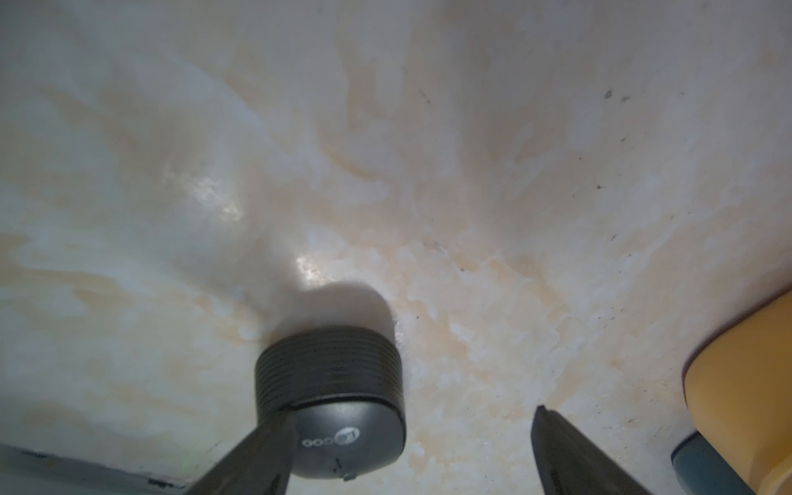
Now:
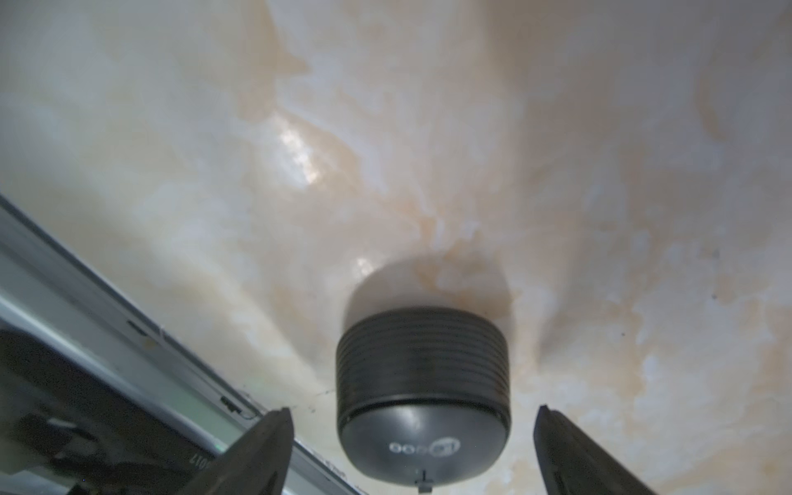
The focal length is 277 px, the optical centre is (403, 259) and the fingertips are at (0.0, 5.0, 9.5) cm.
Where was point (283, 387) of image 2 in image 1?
[172, 456]
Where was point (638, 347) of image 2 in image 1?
[437, 321]
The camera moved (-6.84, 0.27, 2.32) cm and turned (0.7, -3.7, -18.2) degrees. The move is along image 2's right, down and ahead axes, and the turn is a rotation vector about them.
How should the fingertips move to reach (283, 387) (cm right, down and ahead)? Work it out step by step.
Match in image 1: (172, 456)
Lens distortion: small
Without the rotation = (172, 456) rotated by (-0.7, 3.7, 18.2) degrees = (152, 374)
Shift in x = 152 - 283 = -131 px
Pixels from centre = 152 - 403 = -251 px
Depth = (focal length * move right - pixels from centre * move ahead) / shift = (277 * (-6.84) - (-251) * 2.32) / (-131) = (-1894.68 - (-582.32)) / (-131) = -1312.36 / (-131) = 10.0 cm
Right of the camera: about -4.4 cm
Down from the camera: about 4.3 cm
From the fingertips = (right, down, depth) - fingertips = (-4.4, 4.3, 10.0) - (0.0, 5.0, 9.5) = (-4.4, -0.7, 0.5) cm
Would the fingertips close on that exact spot? maybe
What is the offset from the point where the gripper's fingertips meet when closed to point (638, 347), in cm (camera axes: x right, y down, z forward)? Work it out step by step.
Match in image 1: (437, 321)
Lens distortion: small
Without the rotation = (437, 321) rotated by (-0.7, 3.7, 18.2) degrees = (433, 335)
Shift in x = 433 - 638 = -205 px
Pixels from centre = 433 - 403 = 30 px
Depth = (focal length * move right - pixels from centre * move ahead) / shift = (277 * (-6.84) - 30 * 2.32) / (-205) = (-1894.68 - 69.6) / (-205) = -1964.28 / (-205) = 9.6 cm
Right of the camera: about 8.1 cm
Down from the camera: about 2.8 cm
From the fingertips = (right, down, depth) - fingertips = (8.1, 2.8, 9.6) - (0.0, 5.0, 9.5) = (8.1, -2.2, 0.1) cm
Would the fingertips close on that exact spot? no
